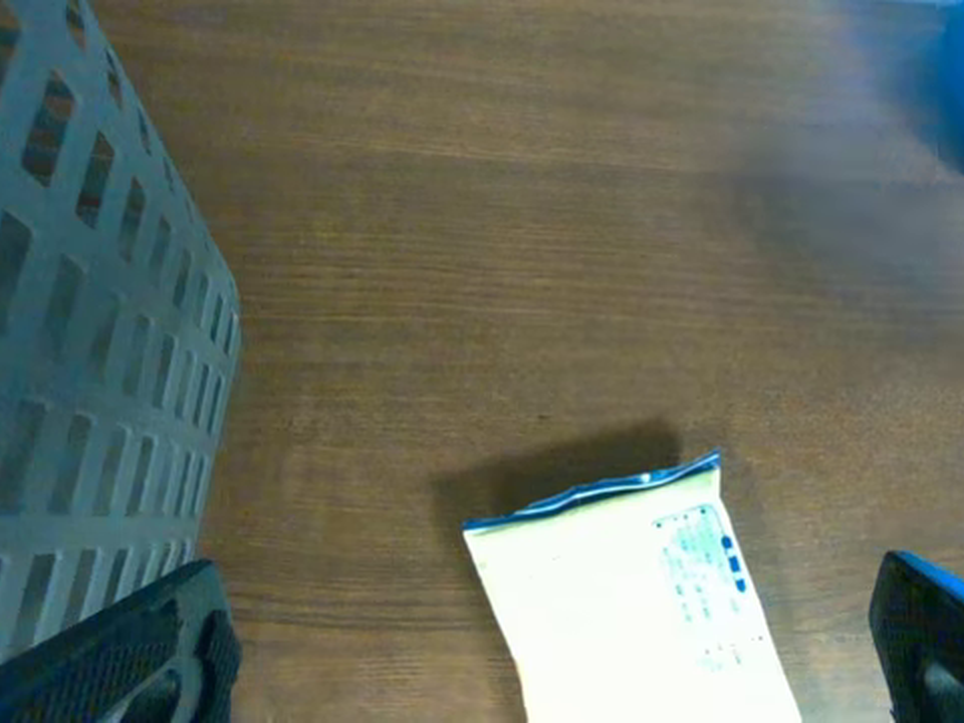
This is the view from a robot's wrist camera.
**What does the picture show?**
A white packet with blue edging lies on a brown wood-grain surface beside a grey slotted plastic basket, with dark gripper fingers at the lower corners and a blurry blue object at the top right.

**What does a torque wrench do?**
It tightens a bolt or nut to a set torque.

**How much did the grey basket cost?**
Can't tell from the photo.

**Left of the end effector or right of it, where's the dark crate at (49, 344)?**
Left!

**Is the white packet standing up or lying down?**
Lying down.

